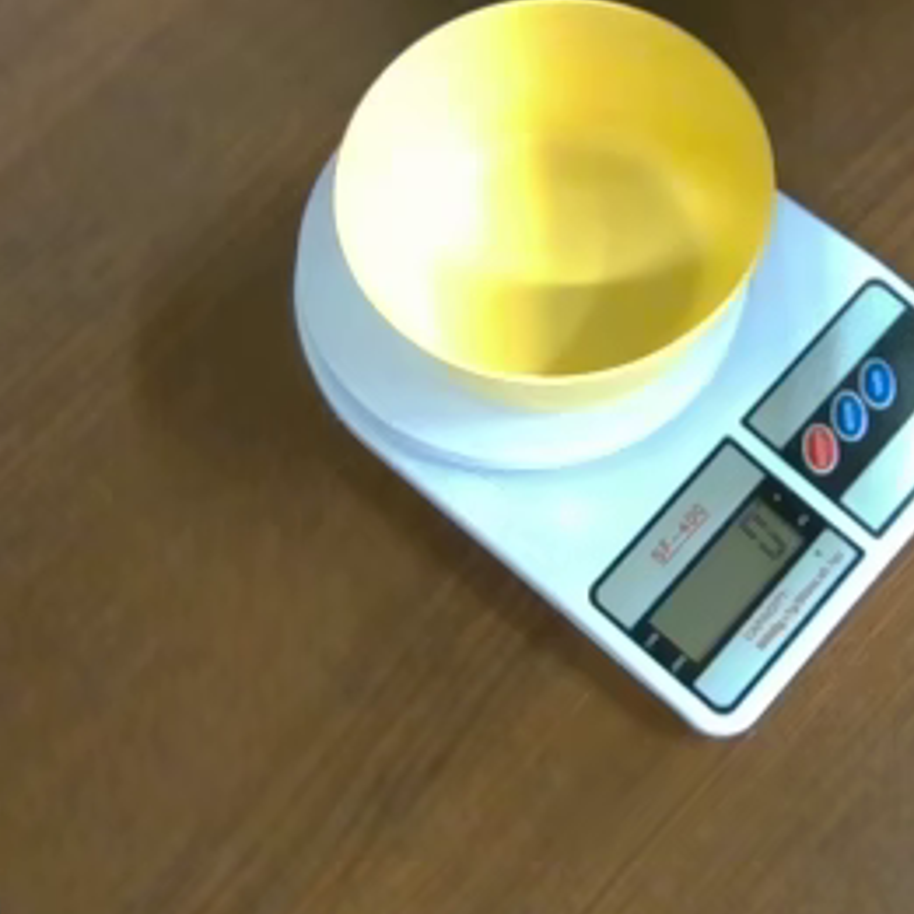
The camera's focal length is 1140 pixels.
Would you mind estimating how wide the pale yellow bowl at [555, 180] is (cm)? I'd say 11.6 cm.
